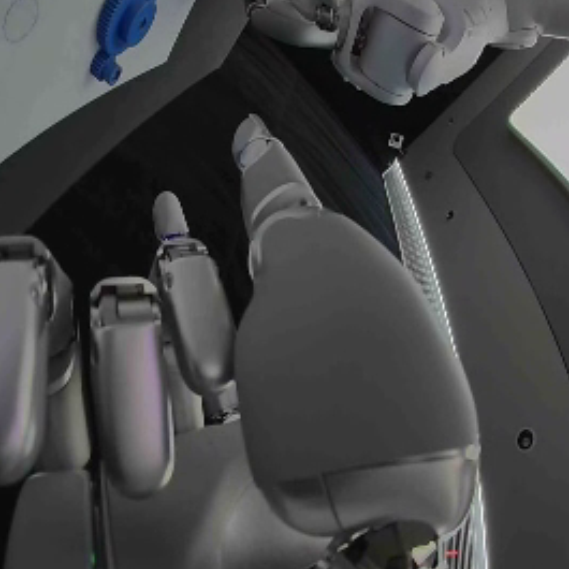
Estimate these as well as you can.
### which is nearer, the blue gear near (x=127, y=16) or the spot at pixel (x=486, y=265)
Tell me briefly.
the blue gear near (x=127, y=16)

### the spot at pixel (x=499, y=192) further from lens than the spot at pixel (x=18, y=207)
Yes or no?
Yes.

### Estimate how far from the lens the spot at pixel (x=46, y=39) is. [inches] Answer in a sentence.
The camera is 4.2 inches from the spot at pixel (x=46, y=39).

